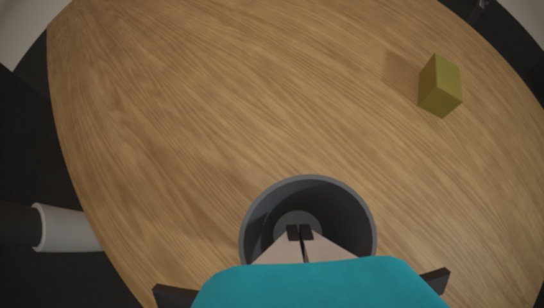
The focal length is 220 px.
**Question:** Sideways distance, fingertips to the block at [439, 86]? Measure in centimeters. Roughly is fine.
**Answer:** right by 19

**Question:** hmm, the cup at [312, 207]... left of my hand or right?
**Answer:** right

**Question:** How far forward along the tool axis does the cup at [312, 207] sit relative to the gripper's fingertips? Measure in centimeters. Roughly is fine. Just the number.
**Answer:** 6

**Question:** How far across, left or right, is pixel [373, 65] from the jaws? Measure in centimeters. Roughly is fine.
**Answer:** right by 13

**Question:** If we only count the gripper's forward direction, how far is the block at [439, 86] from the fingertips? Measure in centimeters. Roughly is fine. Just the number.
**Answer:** 9

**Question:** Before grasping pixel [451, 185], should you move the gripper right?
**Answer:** Yep

